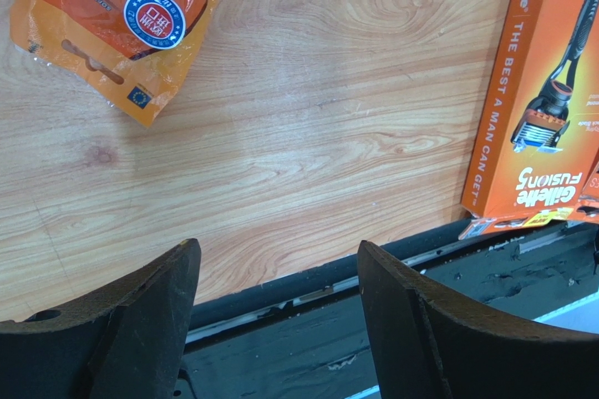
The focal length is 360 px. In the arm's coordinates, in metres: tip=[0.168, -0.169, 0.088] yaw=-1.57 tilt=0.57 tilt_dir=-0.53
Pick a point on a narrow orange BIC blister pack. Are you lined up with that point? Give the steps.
Narrow orange BIC blister pack: pixel (123, 42)
Going straight down, the gripper lands at: (238, 184)
Error right in the image: about -0.053 m
Error up in the image: about 0.079 m
Image right, in the arm's axes = (cos(yaw), sin(yaw)) = (cos(-1.57), sin(-1.57)) = (0.001, -1.000)
Image up, in the arm's axes = (-sin(yaw), cos(yaw)) = (1.000, 0.001)
Move = error right * image right + error up * image up = -0.053 * (0.001, -1.000) + 0.079 * (1.000, 0.001) = (0.079, 0.053) m
Target = tip + move = (0.168, -0.169) + (0.079, 0.053) = (0.247, -0.116) m
Length of the move = sqrt(0.079^2 + 0.053^2) = 0.095 m
Lined up (within 0.02 m)? 0.095 >= 0.02, so no
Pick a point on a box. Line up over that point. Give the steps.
Box: pixel (562, 62)
Going straight down, the gripper lands at: (238, 184)
Error right in the image: about 0.211 m
Error up in the image: about 0.073 m
Image right, in the arm's axes = (cos(yaw), sin(yaw)) = (cos(-1.57), sin(-1.57)) = (0.001, -1.000)
Image up, in the arm's axes = (-sin(yaw), cos(yaw)) = (1.000, 0.001)
Move = error right * image right + error up * image up = 0.211 * (0.001, -1.000) + 0.073 * (1.000, 0.001) = (0.073, -0.211) m
Target = tip + move = (0.168, -0.169) + (0.073, -0.211) = (0.241, -0.380) m
Length of the move = sqrt(0.073^2 + (-0.211)^2) = 0.223 m
Lined up already (within 0.02 m)? 0.223 >= 0.02, so no
